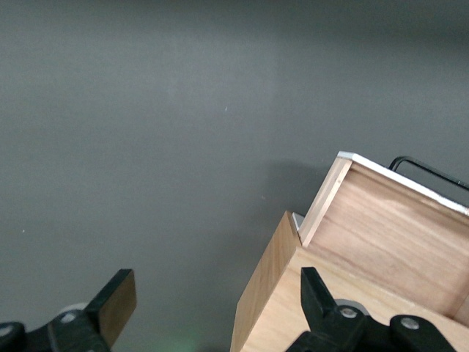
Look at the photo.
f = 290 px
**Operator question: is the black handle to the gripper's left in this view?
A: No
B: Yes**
A

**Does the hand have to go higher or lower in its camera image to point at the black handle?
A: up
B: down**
A

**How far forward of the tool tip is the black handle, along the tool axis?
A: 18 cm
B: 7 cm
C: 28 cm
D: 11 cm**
C

